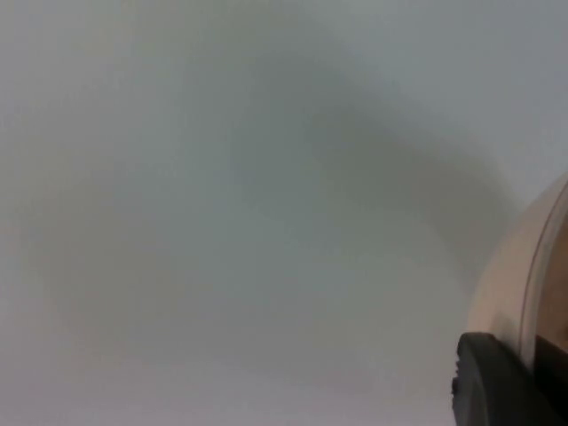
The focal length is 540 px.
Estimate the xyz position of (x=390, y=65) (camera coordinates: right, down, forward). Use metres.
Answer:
(0.051, -0.078, 0.271)

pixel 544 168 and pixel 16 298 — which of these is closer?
pixel 16 298

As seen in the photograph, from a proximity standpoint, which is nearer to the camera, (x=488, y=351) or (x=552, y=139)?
(x=488, y=351)

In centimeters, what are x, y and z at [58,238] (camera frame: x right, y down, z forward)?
(-10.5, 0.7, 25.1)

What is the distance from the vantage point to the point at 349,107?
26.8 centimetres

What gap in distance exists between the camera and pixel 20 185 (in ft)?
0.829

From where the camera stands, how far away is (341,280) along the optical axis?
25.7 centimetres

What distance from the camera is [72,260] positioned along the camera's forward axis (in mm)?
250

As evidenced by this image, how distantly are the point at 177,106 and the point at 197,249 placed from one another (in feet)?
0.229

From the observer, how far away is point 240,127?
0.263 metres

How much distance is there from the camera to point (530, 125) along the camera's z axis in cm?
27.2

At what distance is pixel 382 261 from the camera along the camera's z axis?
0.851ft

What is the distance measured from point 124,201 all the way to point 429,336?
0.156 metres

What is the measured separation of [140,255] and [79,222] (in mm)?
32

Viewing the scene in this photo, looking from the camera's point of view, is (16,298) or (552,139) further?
(552,139)

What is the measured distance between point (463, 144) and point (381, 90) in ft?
0.159

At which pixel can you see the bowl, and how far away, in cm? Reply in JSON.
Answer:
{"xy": [515, 275], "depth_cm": 11.6}

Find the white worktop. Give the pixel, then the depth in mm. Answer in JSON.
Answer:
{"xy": [221, 221], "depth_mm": 256}

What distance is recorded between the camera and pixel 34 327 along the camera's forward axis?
245 millimetres
